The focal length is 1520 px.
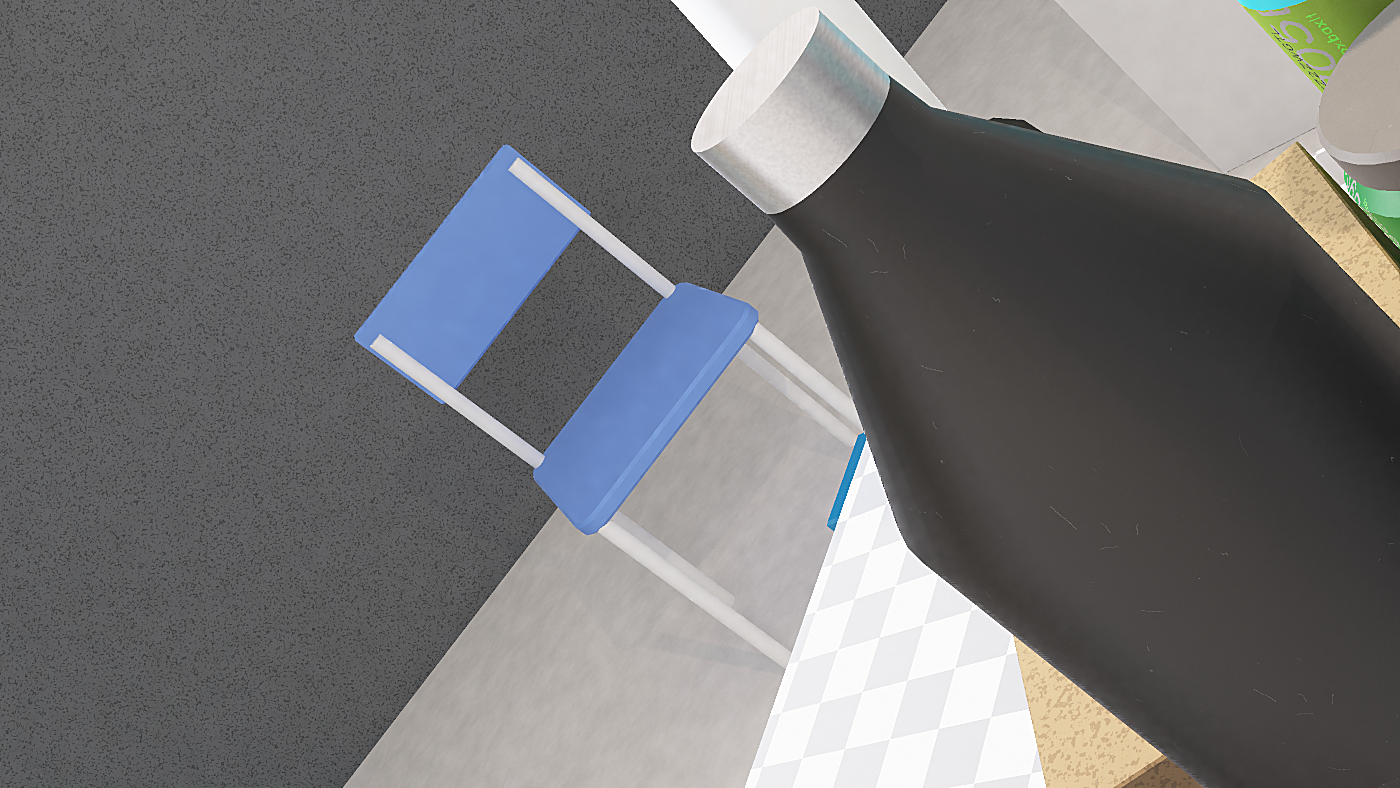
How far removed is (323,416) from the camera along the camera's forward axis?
3.73m

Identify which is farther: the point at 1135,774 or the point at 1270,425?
the point at 1135,774

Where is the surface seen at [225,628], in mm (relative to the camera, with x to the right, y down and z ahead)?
(-1171, 579, 3744)

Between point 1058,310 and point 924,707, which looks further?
point 924,707

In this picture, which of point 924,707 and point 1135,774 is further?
point 924,707

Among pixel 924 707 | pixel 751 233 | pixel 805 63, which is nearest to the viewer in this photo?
pixel 805 63

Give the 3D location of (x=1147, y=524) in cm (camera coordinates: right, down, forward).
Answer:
(6.9, 2.0, 23.4)

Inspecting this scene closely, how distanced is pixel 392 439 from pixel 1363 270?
3.47 m

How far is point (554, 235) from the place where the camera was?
8.601ft

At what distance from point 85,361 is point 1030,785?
3.37 m

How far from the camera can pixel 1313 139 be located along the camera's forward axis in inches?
89.68

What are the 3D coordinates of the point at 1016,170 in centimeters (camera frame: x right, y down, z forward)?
(5.0, -3.5, 24.0)

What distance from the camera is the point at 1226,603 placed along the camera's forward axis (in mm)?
242

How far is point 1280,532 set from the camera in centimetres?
23.7

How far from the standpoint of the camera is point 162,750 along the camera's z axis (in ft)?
12.30

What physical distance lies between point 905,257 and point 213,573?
371.2 centimetres

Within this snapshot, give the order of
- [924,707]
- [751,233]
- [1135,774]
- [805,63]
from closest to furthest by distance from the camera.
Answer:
[805,63] < [1135,774] < [924,707] < [751,233]

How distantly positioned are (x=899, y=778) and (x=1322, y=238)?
28.6 cm

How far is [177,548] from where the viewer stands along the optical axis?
12.067ft

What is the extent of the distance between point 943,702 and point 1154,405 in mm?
437

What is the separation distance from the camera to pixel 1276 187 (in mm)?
520

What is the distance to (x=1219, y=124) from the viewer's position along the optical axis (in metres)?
2.34

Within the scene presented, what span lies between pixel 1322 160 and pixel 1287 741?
1.579ft
